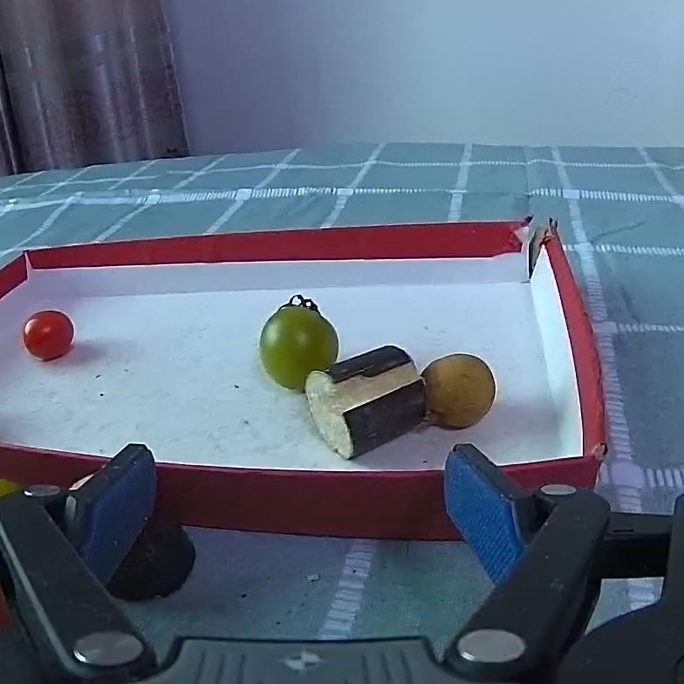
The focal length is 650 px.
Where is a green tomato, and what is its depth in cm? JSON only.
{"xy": [296, 338], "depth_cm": 27.1}
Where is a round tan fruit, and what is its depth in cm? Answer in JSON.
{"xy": [461, 386], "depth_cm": 23.2}
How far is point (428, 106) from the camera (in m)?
1.15
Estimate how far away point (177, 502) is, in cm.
20.6
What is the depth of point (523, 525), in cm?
9.3
